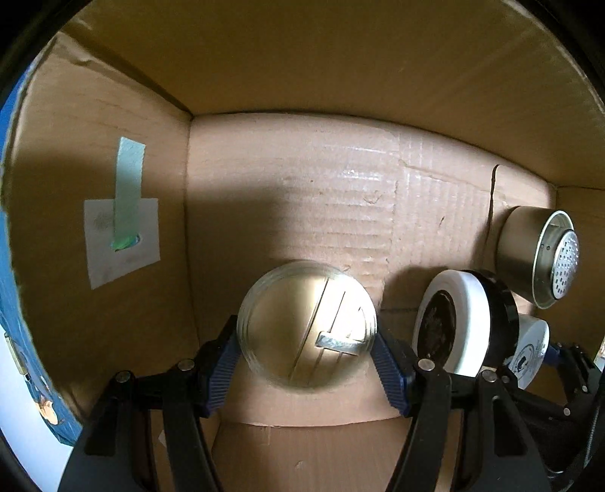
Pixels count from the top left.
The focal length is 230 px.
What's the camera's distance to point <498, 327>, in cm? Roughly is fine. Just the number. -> 7
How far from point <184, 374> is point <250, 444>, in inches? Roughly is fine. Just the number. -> 5
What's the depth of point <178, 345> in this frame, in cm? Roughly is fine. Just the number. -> 12
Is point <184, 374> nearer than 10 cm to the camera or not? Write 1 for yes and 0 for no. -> 1
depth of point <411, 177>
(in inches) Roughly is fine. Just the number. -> 4
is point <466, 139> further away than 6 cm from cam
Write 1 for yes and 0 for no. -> 1
